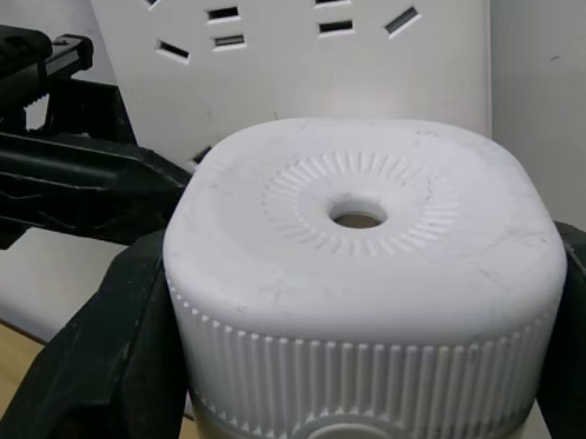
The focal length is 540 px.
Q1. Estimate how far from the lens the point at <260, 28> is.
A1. 10.4 cm

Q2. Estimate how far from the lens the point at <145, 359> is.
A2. 6.8 cm

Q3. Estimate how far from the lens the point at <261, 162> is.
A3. 9.1 cm

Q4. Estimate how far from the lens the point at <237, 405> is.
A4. 7.3 cm

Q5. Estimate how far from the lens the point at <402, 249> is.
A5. 7.1 cm

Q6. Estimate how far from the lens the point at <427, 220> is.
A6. 7.7 cm

